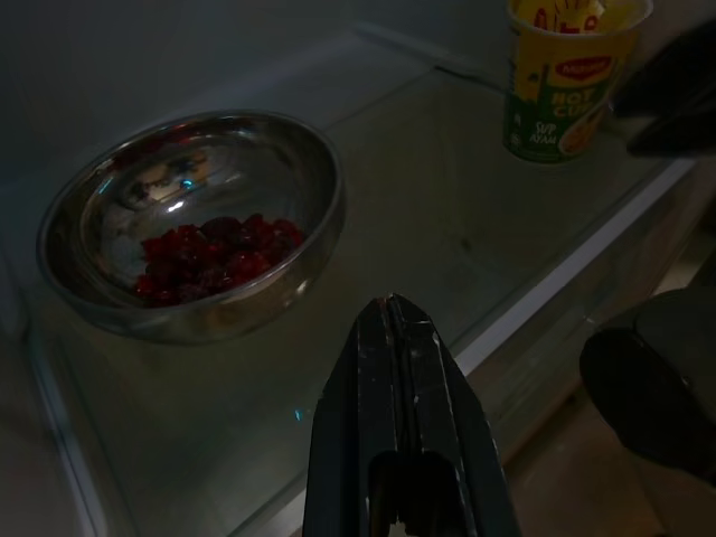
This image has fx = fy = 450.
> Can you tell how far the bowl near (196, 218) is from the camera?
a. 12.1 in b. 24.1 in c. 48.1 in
a
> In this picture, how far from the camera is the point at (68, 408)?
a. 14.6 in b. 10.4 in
b
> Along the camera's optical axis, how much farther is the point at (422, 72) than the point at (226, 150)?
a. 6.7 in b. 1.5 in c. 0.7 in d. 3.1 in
a
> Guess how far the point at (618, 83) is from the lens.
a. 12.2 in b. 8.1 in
a
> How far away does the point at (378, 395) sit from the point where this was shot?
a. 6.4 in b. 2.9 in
b
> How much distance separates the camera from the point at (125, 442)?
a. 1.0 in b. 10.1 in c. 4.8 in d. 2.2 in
b
